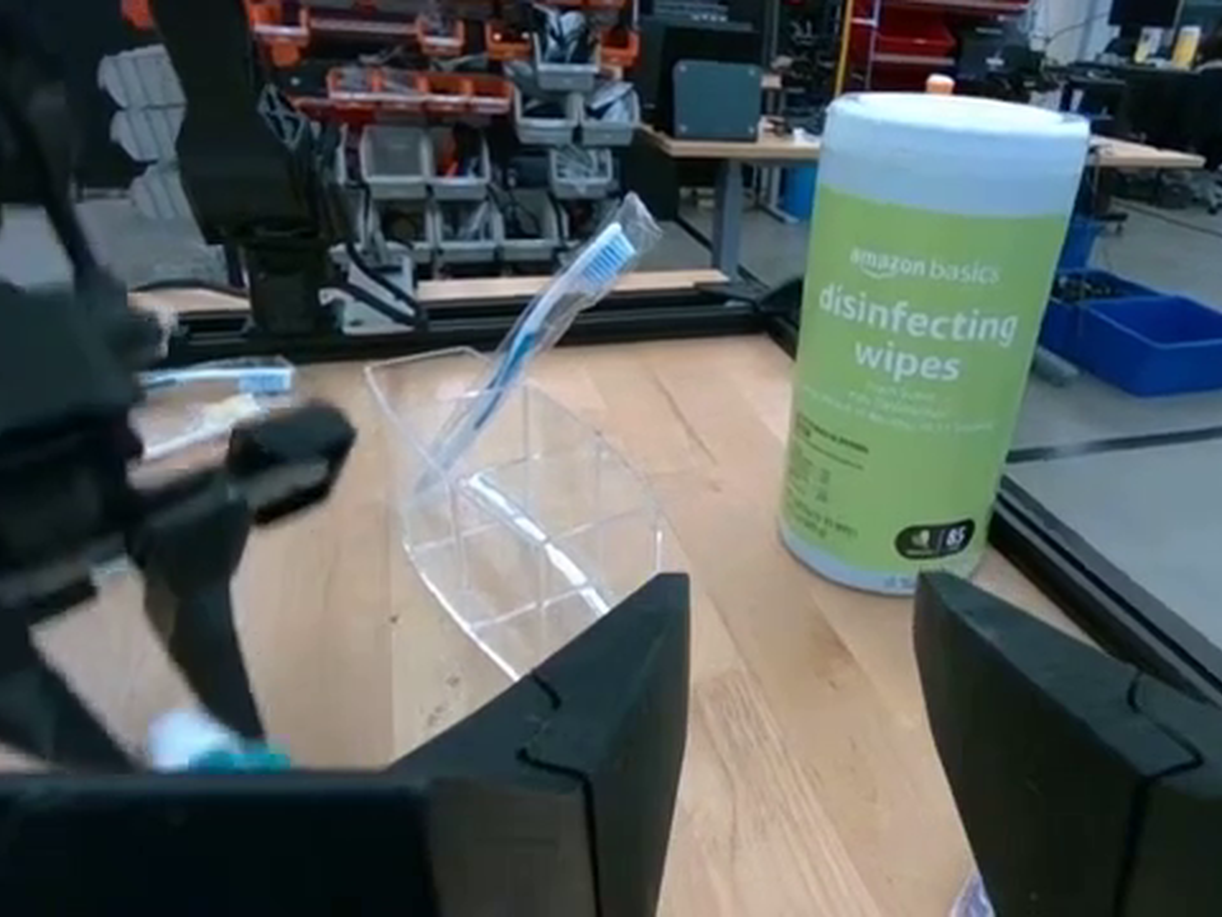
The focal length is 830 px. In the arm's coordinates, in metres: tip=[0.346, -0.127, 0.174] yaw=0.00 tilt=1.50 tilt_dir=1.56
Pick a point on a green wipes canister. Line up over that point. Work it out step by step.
Green wipes canister: pixel (948, 187)
Where the gripper would land: below the image
Gap right in the image ~ 0.070 m
Gap up in the image ~ 0.224 m
Image right, in the arm's axes = (cos(yaw), sin(yaw)) = (cos(0.00), sin(0.00)) = (1.000, 0.000)
Image up, in the arm's axes = (-sin(yaw), cos(yaw)) = (0.000, 1.000)
Move = gap right * image right + gap up * image up = 0.070 * (1.000, 0.000) + 0.224 * (0.000, 1.000) = (0.070, 0.224) m
Goal = tip + move = (0.346, -0.127) + (0.070, 0.224) = (0.416, 0.097) m
Distance to move = sqrt(0.070**2 + 0.224**2) = 0.235 m
Lined up before the move (within 0.02 m)? 0.235 >= 0.02, so no
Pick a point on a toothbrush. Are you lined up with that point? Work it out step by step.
Toothbrush: pixel (579, 289)
Where the gripper would land: below the image
Gap right in the image ~ -0.074 m
Gap up in the image ~ 0.279 m
Image right, in the arm's axes = (cos(yaw), sin(yaw)) = (cos(0.00), sin(0.00)) = (1.000, 0.000)
Image up, in the arm's axes = (-sin(yaw), cos(yaw)) = (0.000, 1.000)
Move = gap right * image right + gap up * image up = -0.074 * (1.000, 0.000) + 0.279 * (0.000, 1.000) = (-0.074, 0.279) m
Goal = tip + move = (0.346, -0.127) + (-0.074, 0.279) = (0.272, 0.152) m
Distance to move = sqrt((-0.074)**2 + 0.279**2) = 0.289 m
Lined up (within 0.02 m)? 0.289 >= 0.02, so no
